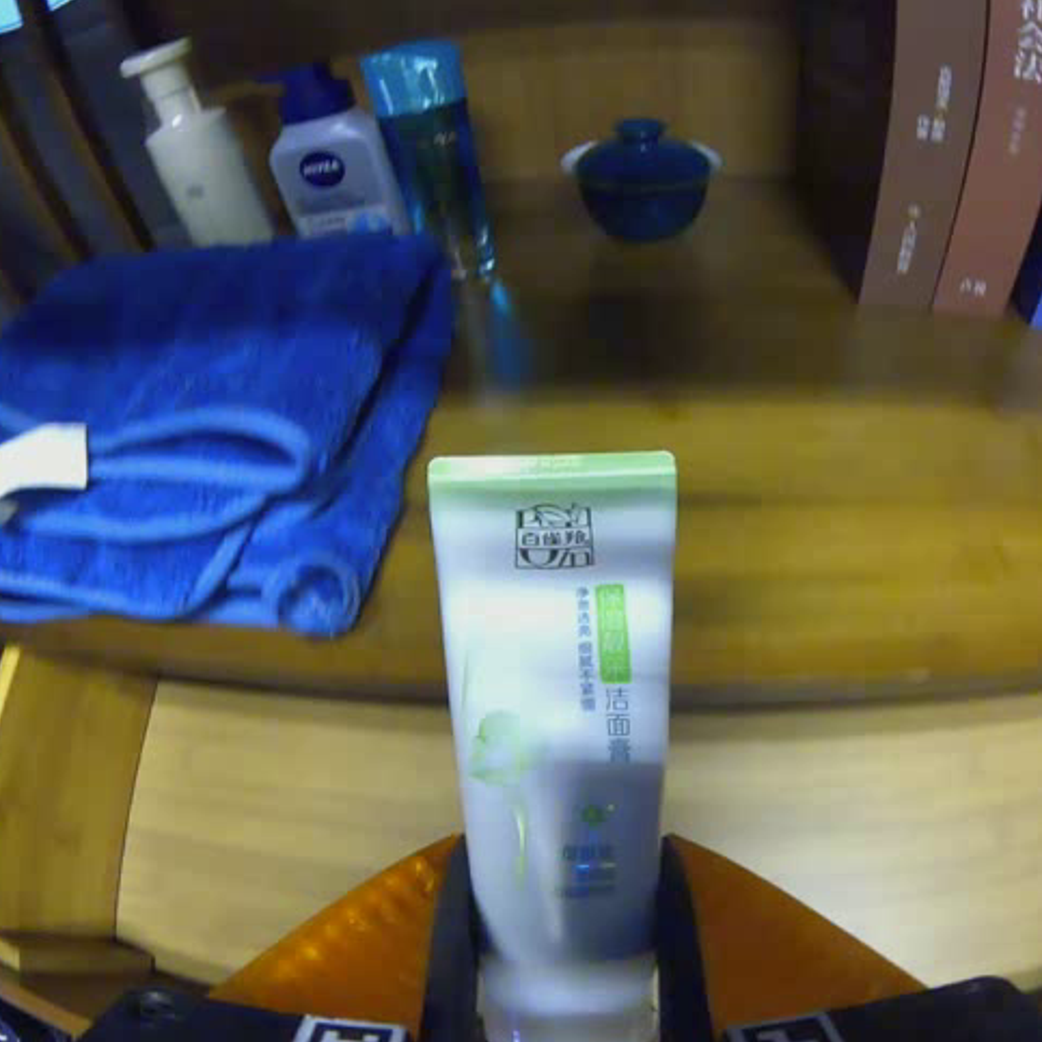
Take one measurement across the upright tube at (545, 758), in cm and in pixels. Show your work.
True span: about 3.4 cm
Edge pixels: (458, 761), (667, 756)
Apparent span = sqrt((667 - 458)^2 + (761 - 756)^2) = 209 px
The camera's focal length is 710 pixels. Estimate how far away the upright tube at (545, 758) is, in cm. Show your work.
Distance from the camera = focal length * true span / apparent span = 710 * 3.4 / 209 = 11.6 cm
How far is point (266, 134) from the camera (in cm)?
30.6
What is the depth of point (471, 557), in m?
0.101
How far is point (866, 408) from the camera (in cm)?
24.5
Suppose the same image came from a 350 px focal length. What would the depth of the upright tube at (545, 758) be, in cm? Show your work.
Distance from the camera = focal length * true span / apparent span = 350 * 3.4 / 209 = 5.7 cm
